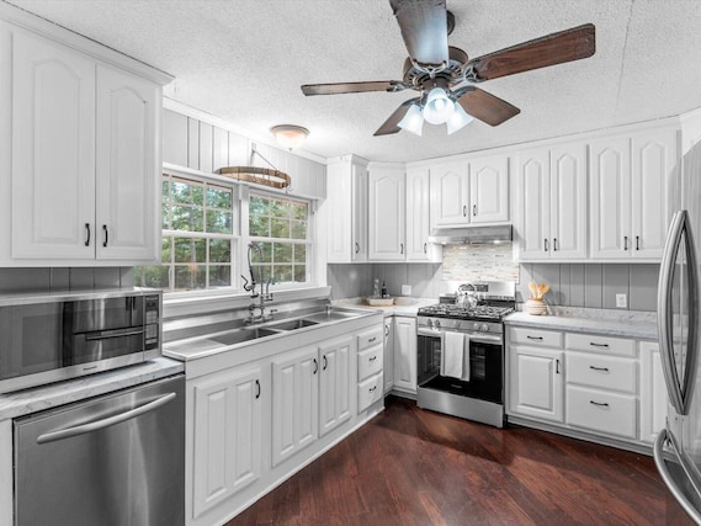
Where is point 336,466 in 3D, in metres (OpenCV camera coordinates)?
(-0.09, 1.41, 2.65)

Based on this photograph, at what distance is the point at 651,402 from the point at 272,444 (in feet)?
8.67

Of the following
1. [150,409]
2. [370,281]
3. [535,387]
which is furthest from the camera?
[370,281]

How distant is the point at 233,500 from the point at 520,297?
299 cm

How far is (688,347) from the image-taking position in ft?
3.71

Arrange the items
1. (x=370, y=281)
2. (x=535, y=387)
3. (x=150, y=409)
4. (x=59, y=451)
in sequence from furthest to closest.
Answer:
(x=370, y=281) > (x=535, y=387) > (x=150, y=409) > (x=59, y=451)

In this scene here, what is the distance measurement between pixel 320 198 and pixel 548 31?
2579 millimetres

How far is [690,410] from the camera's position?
1.15m

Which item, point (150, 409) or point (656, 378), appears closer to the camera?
point (150, 409)

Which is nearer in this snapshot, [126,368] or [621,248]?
[126,368]

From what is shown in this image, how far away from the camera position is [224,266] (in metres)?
3.08

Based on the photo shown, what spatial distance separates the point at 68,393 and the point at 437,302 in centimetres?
345

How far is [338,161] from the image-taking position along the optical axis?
13.0ft

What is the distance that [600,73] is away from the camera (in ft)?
7.08

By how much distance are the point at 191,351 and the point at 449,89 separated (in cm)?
193

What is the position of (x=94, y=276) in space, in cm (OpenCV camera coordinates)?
(-142, 7, 212)

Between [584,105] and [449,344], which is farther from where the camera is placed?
[449,344]

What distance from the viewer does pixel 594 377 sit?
2922 mm

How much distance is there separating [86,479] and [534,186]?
365 cm

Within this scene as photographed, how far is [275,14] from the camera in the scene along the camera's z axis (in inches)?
65.0

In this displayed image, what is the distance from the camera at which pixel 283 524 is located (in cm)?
207

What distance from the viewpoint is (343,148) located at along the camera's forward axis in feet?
11.9

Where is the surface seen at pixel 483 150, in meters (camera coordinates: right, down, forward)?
(1.28, -1.08, 3.68)
